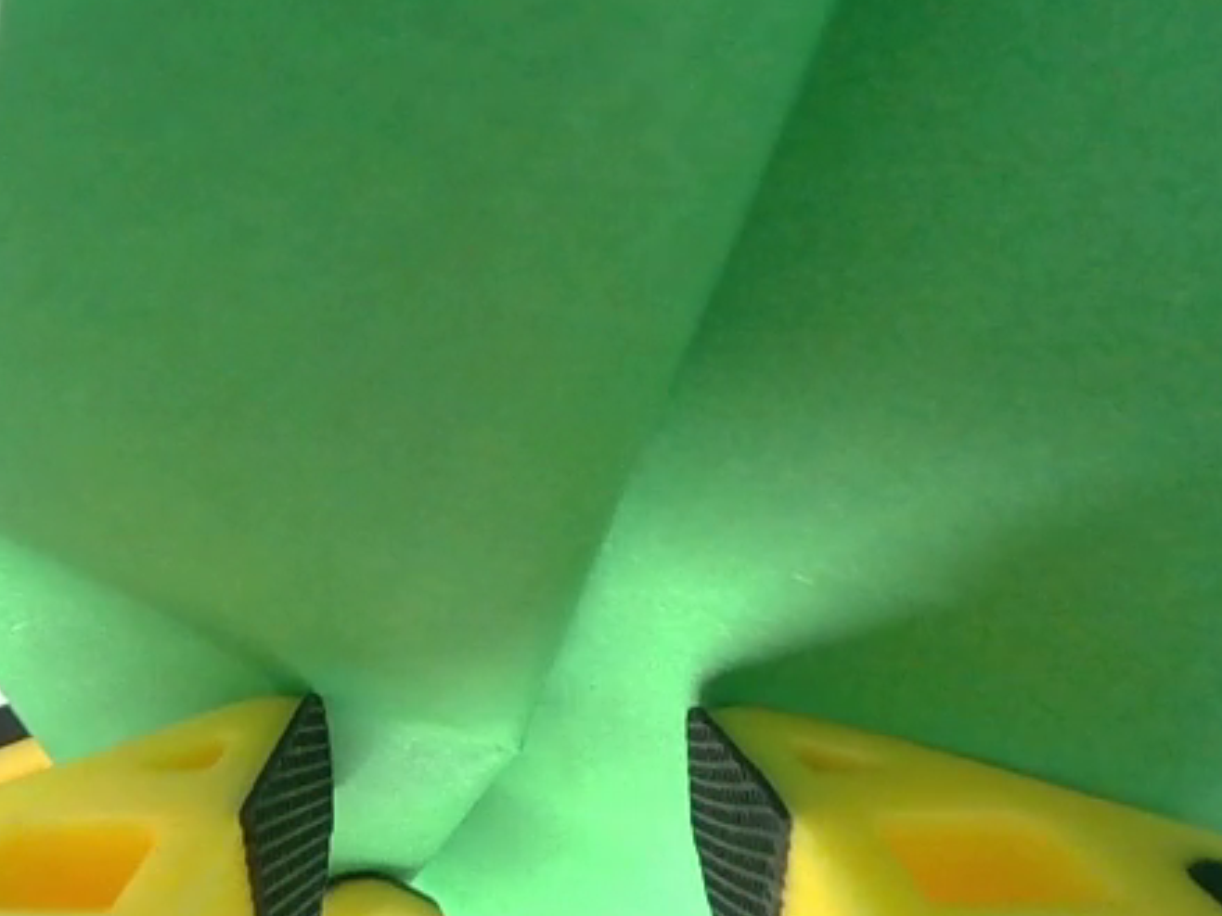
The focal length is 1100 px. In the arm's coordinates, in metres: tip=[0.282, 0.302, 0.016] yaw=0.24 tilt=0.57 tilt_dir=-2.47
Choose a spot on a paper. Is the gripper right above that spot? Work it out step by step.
Paper: at (457, 224)
Going straight down, the gripper lands at: (516, 750)
Error right in the image ~ -0.004 m
Error up in the image ~ 0.051 m
Image right, in the arm's axes = (cos(yaw), sin(yaw)) = (cos(0.24), sin(0.24)) = (0.971, 0.238)
Image up, in the arm's axes = (-sin(yaw), cos(yaw)) = (-0.238, 0.971)
Move = error right * image right + error up * image up = -0.004 * (0.971, 0.238) + 0.051 * (-0.238, 0.971) = (-0.016, 0.049) m
Target = tip + move = (0.282, 0.302) + (-0.016, 0.049) = (0.266, 0.351) m
Distance to move = sqrt((-0.016)**2 + 0.049**2) = 0.052 m
Lined up (within 0.02 m)? 0.052 >= 0.02, so no
